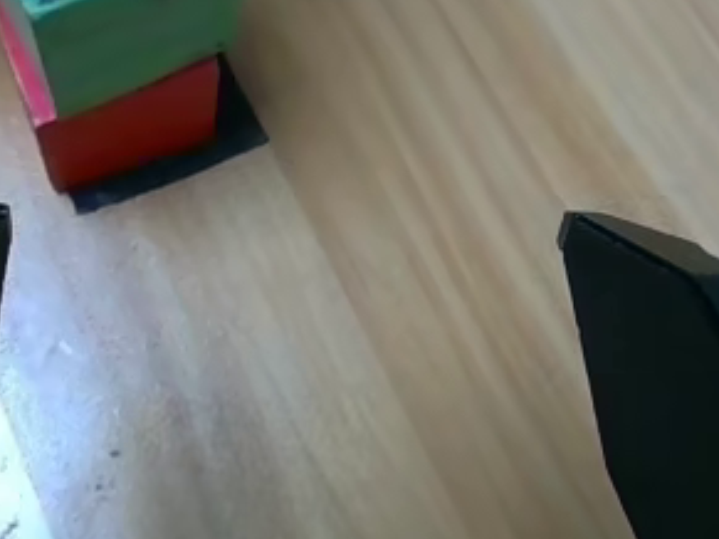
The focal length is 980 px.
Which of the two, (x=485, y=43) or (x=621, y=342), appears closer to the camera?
(x=621, y=342)

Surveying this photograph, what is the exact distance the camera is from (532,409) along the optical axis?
0.23 m

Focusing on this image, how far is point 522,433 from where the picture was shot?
0.733 ft

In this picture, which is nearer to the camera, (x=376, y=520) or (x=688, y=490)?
(x=688, y=490)

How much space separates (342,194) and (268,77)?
35 mm

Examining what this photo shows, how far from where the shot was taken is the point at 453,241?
0.767 feet

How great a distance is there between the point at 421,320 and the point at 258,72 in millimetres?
71

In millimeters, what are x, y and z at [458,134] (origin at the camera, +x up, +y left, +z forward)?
(33, -23, 242)

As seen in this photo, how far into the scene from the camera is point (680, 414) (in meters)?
0.11

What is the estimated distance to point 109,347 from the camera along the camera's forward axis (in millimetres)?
211

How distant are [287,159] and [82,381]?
0.231ft

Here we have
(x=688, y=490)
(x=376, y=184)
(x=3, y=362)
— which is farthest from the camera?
(x=376, y=184)

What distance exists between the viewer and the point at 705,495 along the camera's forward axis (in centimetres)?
10.2

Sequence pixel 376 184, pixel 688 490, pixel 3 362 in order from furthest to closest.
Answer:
1. pixel 376 184
2. pixel 3 362
3. pixel 688 490

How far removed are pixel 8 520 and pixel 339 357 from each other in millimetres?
78

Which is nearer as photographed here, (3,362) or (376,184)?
(3,362)

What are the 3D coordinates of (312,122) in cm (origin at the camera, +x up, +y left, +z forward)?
(3.6, 1.1, 23.6)

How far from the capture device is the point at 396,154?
238 mm

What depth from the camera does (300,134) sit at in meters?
0.23

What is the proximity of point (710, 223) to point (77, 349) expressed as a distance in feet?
0.50

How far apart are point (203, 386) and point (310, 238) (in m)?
0.04

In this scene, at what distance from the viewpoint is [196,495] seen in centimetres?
20.6

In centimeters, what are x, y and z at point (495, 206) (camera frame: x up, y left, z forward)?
(1.5, -3.1, 23.8)
